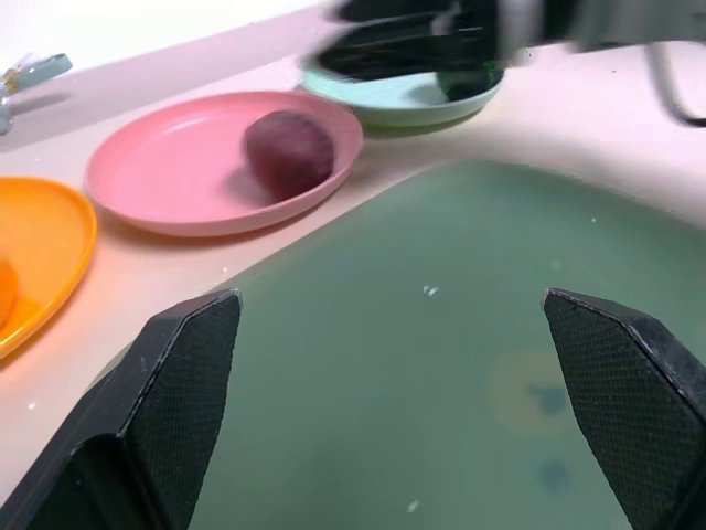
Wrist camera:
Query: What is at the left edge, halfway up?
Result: An orange plate
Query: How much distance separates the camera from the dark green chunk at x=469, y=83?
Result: 37.1 cm
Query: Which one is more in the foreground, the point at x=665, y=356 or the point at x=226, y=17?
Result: the point at x=665, y=356
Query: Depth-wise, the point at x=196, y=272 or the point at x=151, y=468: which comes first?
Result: the point at x=151, y=468
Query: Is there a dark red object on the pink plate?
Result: Yes, there is one.
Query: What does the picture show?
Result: A gripper's two black jaws over a green surface, with pink, orange and pale blue-green plates on a light table and another robot arm at the top.
